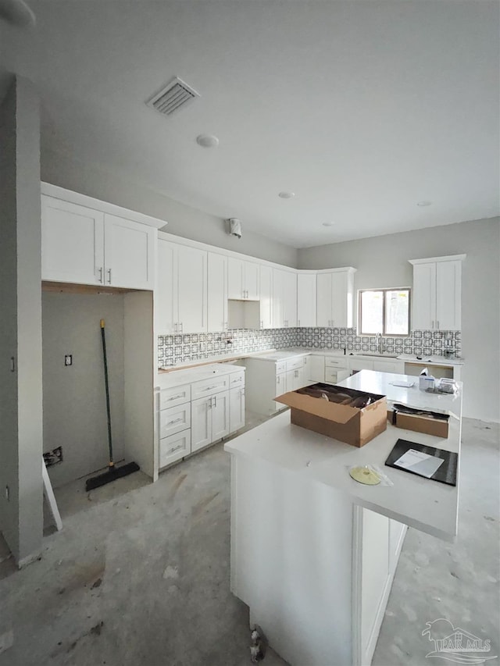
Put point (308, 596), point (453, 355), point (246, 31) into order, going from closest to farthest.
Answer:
point (308, 596) < point (246, 31) < point (453, 355)

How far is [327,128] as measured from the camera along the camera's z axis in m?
2.16

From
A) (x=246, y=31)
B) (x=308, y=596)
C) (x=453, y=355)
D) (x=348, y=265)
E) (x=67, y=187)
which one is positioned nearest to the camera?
(x=308, y=596)

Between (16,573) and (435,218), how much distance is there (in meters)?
5.78

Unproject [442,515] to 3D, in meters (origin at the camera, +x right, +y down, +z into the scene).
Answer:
(0.61, 0.58, 0.89)

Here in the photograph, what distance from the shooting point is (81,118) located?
2.08 metres

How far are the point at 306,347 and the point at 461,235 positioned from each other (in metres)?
3.18

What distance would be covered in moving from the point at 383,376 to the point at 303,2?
280 centimetres

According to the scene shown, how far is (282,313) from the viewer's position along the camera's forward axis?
199 inches

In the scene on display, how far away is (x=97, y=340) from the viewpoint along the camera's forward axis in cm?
279

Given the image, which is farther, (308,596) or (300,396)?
(300,396)

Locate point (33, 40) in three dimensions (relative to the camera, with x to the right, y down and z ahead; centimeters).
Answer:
(-115, -155, 149)

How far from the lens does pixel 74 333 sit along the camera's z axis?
2.64m

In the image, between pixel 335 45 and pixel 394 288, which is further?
pixel 394 288

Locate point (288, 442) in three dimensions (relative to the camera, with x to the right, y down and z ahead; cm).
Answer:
(20, 56, 144)

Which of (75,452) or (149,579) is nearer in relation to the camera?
(149,579)

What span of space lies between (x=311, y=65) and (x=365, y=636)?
2.83 m

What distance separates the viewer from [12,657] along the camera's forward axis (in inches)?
51.3

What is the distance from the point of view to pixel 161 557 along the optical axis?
184cm

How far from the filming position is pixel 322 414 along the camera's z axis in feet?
4.56

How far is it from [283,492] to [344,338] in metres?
4.61

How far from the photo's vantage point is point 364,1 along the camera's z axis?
1302 mm

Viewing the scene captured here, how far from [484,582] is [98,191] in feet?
13.8
